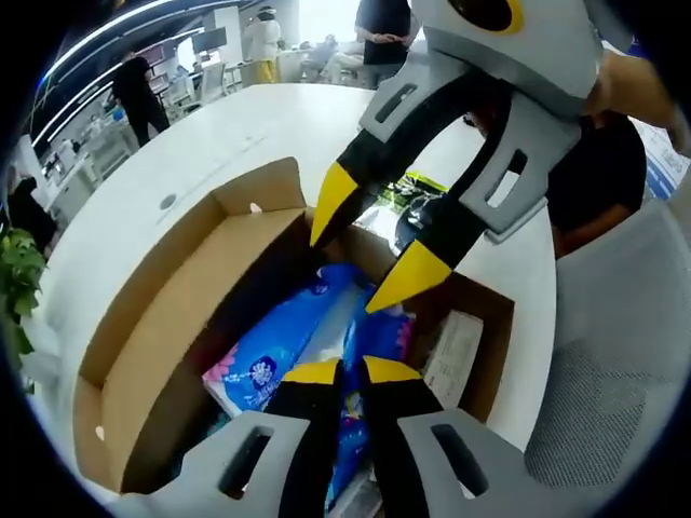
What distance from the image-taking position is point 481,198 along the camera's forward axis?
75 millimetres

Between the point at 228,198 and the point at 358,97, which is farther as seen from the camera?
the point at 358,97

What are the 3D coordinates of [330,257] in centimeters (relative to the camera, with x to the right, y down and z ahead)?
(-1.7, 0.0, 17.0)

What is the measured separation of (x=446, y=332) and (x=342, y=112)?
534mm

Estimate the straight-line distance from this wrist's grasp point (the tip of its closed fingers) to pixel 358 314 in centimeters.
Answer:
1.9

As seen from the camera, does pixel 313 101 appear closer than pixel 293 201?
No

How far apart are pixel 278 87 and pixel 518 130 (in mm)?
954

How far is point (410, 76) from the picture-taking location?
0.267 feet

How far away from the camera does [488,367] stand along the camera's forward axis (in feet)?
0.350

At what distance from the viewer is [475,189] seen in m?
0.075

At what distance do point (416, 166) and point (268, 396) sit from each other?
0.358 m

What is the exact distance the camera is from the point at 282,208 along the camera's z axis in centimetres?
17.0

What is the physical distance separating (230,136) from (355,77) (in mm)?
3568

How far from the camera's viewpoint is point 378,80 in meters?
1.128

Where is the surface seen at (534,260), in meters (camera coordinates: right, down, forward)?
(0.249, 0.005, 0.241)

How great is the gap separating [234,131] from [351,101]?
1.069ft

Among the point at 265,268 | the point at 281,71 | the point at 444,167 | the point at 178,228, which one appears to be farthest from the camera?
the point at 281,71

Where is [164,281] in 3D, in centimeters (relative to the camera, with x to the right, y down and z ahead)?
(-20.2, 2.5, 18.1)

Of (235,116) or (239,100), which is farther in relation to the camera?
(239,100)

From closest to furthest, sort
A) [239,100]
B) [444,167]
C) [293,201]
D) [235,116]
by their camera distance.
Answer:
[293,201] < [444,167] < [235,116] < [239,100]

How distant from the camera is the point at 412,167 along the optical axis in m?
0.337

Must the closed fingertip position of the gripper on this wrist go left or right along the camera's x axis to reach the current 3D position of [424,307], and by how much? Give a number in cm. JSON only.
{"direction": "right", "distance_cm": 5.4}

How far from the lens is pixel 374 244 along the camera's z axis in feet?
0.460

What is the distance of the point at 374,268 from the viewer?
15.3 cm

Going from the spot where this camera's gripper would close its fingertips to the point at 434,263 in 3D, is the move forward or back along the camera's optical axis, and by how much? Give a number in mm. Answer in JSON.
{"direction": "back", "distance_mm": 38}

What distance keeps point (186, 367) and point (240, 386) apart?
1.36 inches

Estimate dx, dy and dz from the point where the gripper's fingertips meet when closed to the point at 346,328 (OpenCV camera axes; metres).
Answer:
(-0.002, -0.008, 0.008)
